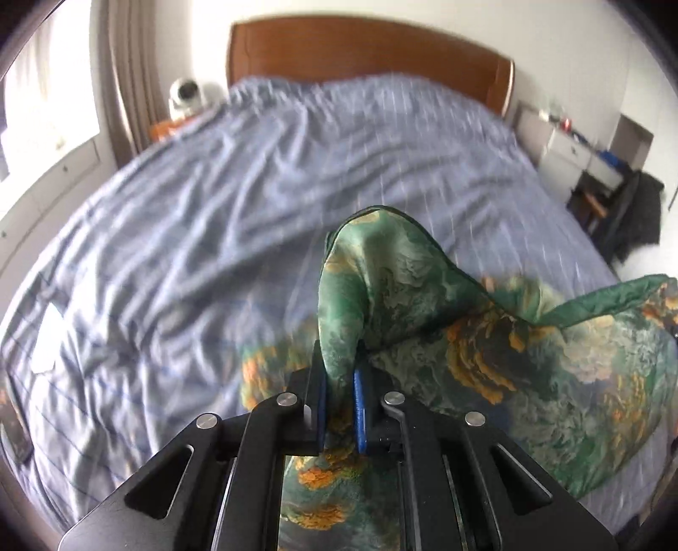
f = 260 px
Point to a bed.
(254,190)
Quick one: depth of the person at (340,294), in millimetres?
not in frame
